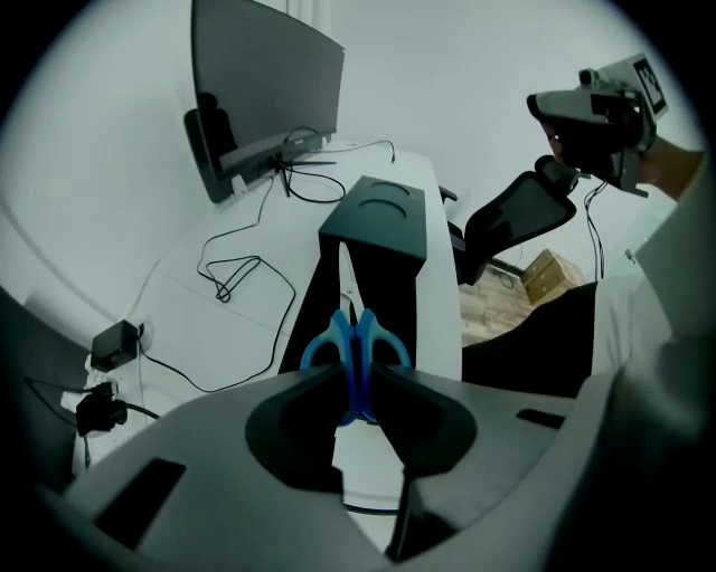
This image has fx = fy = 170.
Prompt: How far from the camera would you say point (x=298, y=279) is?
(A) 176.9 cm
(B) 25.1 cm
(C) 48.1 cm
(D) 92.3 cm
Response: (B) 25.1 cm

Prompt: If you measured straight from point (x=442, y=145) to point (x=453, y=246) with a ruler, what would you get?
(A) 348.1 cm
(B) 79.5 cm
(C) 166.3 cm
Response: (B) 79.5 cm

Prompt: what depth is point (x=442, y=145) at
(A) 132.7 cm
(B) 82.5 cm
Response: (B) 82.5 cm

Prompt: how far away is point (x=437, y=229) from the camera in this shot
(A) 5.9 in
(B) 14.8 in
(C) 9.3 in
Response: (B) 14.8 in

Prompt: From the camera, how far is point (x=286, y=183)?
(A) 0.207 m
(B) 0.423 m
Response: (B) 0.423 m

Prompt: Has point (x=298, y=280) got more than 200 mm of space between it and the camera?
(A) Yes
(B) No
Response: (A) Yes

